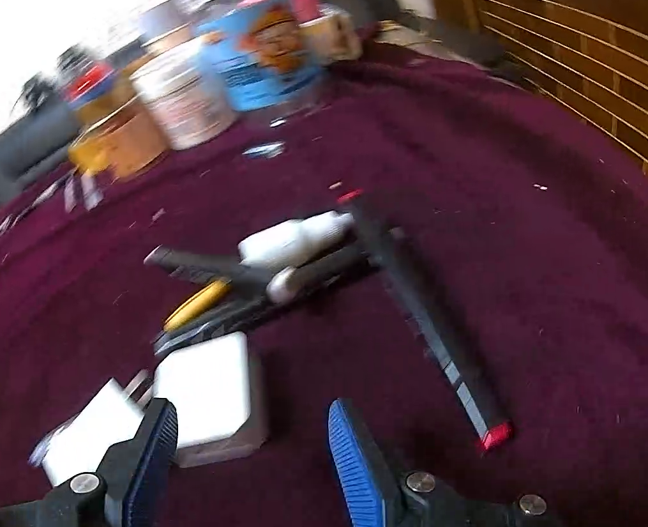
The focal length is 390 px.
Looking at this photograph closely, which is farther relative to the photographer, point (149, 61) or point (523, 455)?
point (149, 61)

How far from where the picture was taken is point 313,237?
0.715ft

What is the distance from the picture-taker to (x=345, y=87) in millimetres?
363

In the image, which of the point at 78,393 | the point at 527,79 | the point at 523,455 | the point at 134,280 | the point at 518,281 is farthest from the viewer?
the point at 527,79

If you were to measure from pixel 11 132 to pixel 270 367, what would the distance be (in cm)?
168.9

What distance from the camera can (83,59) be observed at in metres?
1.198

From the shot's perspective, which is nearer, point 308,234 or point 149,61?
point 308,234

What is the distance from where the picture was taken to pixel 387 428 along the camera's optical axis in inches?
5.92

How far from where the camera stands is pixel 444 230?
0.218m

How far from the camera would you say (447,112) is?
289 mm

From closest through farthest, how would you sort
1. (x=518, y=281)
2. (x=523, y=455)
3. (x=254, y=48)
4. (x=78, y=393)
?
(x=523, y=455)
(x=518, y=281)
(x=78, y=393)
(x=254, y=48)

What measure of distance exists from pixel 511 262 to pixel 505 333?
0.143 ft

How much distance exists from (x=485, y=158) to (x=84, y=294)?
12.80 inches

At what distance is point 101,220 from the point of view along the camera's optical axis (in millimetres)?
363

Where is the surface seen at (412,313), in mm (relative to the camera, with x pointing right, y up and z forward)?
(39, -21, 168)

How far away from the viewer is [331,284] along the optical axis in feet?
0.697

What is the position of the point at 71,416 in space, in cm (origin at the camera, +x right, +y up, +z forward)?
(-15.5, -9.4, 19.4)

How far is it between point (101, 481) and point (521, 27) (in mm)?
1170

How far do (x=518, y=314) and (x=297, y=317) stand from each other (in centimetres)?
11.2

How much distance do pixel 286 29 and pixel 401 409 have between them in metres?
0.320

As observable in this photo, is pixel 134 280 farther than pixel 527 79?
No

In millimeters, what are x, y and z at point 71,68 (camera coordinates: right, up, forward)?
(-922, 799, 1162)

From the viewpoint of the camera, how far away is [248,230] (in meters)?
0.269
